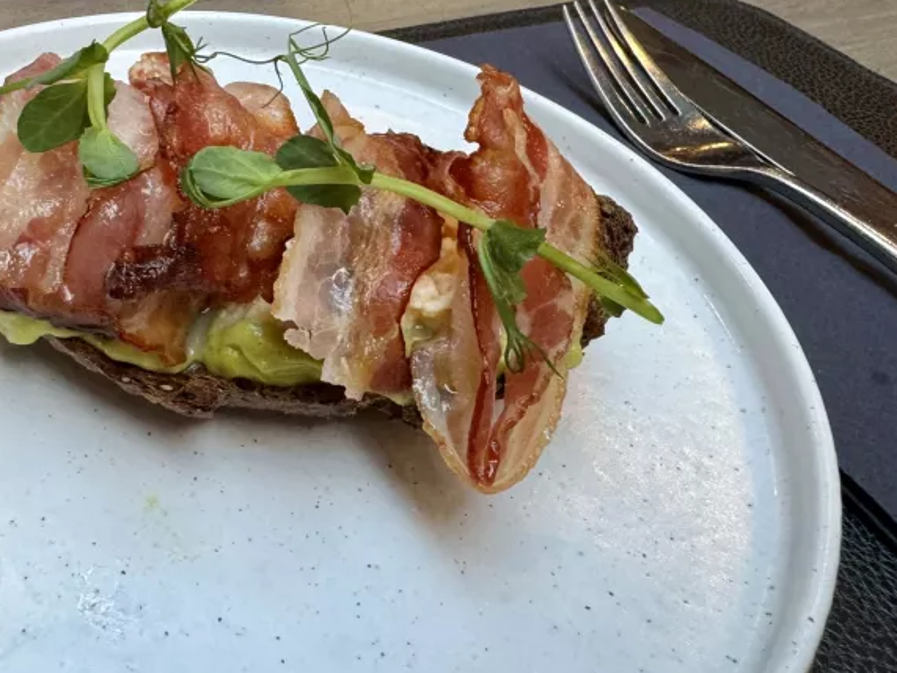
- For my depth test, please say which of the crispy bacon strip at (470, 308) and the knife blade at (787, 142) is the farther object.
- The knife blade.
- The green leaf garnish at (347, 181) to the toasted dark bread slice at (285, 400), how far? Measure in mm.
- 51 millimetres.
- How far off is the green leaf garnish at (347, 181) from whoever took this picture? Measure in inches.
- 9.3 inches.
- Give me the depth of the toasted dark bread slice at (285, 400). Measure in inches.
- 10.1 inches.
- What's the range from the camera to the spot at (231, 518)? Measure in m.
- 0.245 metres.
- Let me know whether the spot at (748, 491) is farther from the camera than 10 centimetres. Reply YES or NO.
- YES.
